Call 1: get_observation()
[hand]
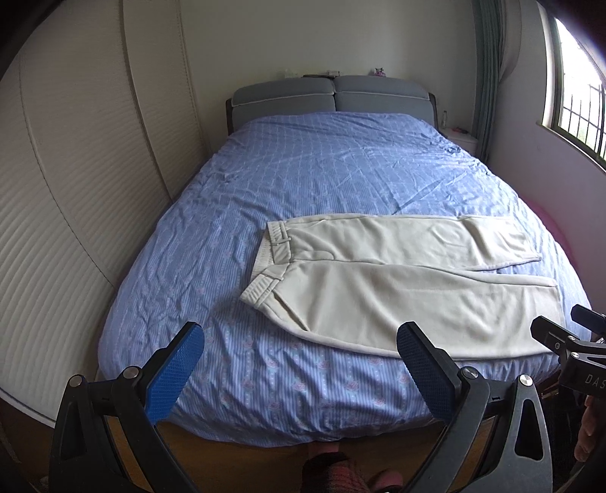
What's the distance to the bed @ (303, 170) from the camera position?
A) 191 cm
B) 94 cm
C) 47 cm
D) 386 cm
B
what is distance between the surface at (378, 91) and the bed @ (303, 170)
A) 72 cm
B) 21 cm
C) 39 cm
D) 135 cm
D
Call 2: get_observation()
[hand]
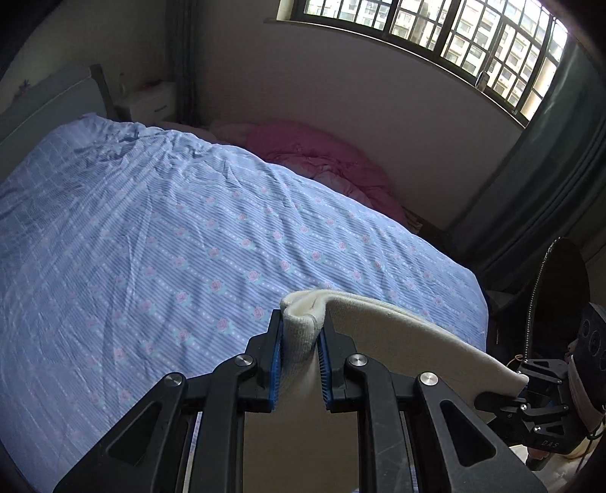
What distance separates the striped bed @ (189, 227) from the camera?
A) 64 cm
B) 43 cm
B
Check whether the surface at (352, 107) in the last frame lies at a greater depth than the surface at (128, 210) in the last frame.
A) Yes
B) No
A
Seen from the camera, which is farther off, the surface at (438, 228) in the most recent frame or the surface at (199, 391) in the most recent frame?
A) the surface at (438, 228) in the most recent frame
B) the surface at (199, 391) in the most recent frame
A
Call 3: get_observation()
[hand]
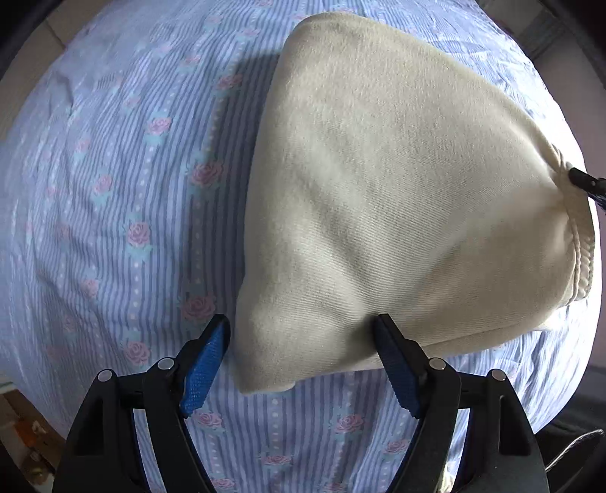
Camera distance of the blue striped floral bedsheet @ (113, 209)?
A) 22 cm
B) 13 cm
B
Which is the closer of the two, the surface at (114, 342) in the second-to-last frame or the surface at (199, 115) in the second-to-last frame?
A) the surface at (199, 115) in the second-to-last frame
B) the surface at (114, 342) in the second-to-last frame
B
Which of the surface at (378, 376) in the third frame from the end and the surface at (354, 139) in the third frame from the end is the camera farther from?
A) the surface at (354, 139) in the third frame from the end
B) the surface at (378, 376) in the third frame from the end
A
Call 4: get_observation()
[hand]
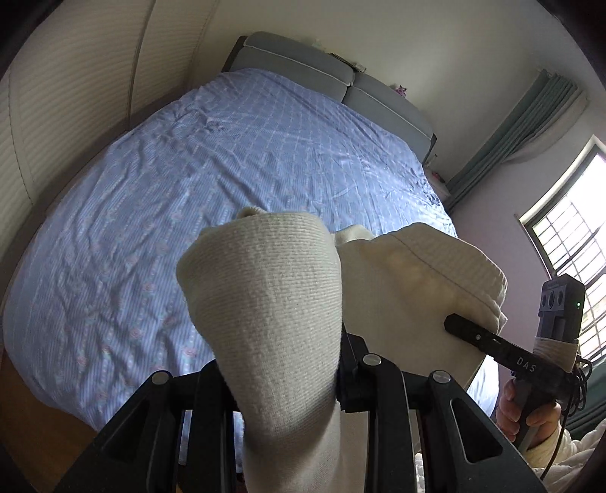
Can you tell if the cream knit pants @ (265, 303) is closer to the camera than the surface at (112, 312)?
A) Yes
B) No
A
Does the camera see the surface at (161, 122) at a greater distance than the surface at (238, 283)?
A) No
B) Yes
B
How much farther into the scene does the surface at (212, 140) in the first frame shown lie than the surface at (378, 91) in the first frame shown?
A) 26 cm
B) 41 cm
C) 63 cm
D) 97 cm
C
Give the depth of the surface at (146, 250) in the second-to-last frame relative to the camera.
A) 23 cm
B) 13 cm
B
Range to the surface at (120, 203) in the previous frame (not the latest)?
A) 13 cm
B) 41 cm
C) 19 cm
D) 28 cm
A
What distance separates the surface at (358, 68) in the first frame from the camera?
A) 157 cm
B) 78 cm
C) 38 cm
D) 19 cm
A
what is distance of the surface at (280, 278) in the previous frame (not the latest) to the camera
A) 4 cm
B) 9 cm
B
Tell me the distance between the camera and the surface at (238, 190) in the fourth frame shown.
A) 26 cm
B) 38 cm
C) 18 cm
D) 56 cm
D
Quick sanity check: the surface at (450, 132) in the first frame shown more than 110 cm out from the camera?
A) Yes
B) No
A
